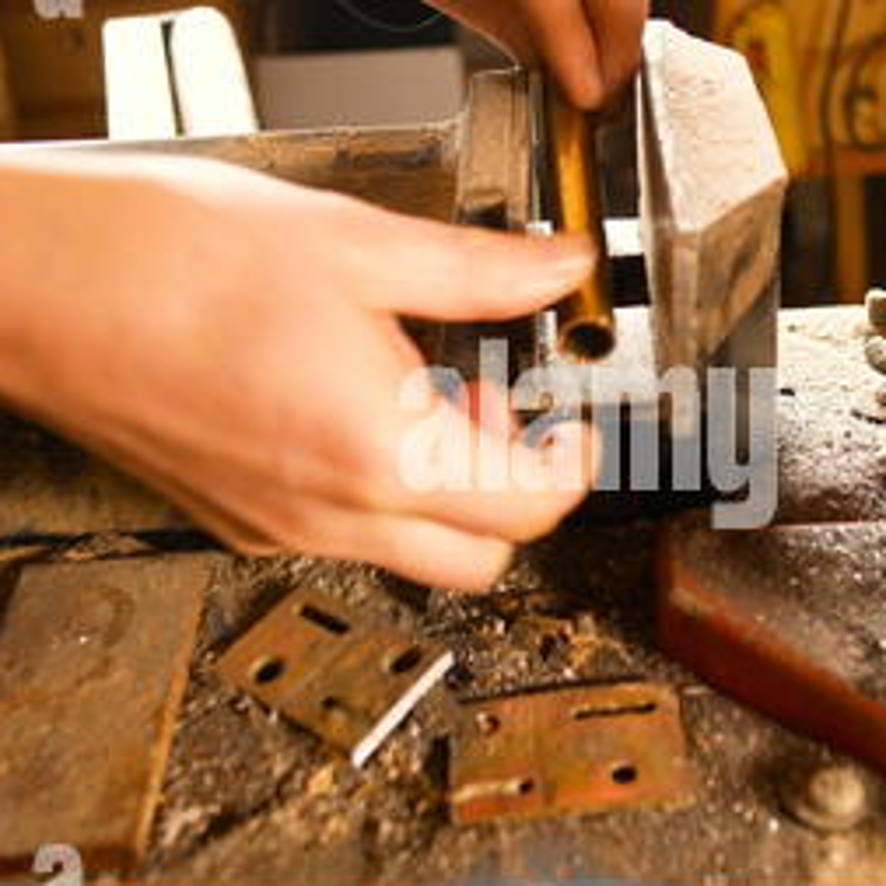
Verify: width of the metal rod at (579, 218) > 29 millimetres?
no
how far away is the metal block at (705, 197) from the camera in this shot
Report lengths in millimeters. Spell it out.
three hundred fifty-eight millimetres
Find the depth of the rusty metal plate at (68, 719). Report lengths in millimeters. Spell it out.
three hundred sixty-eight millimetres
